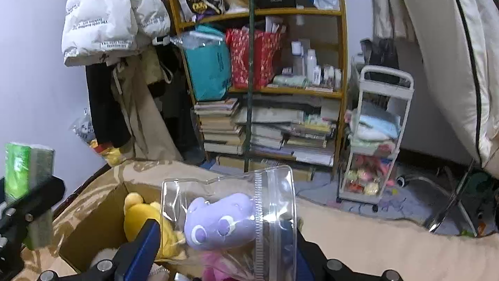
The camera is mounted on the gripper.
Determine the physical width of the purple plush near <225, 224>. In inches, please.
0.9 inches.
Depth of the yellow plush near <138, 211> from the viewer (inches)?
10.4 inches.
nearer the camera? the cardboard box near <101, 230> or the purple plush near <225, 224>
The purple plush.
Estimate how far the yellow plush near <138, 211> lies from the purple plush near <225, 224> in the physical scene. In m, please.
0.199 meters.
